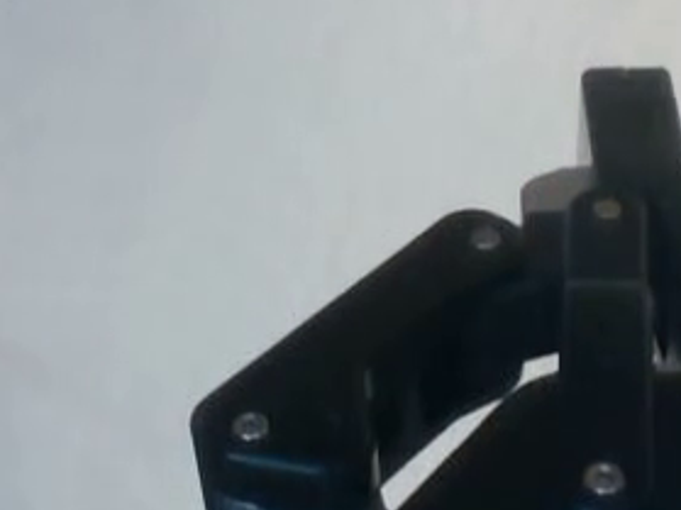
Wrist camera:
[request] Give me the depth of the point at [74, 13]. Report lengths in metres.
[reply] 0.500 m.
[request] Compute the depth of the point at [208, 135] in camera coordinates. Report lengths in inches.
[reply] 21.0 in.
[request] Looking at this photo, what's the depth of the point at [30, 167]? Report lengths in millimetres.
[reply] 554 mm.
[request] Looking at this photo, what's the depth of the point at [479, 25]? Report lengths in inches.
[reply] 19.1 in.
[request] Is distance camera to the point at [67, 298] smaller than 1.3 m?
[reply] Yes.
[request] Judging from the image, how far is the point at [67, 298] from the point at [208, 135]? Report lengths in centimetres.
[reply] 11.5 cm.
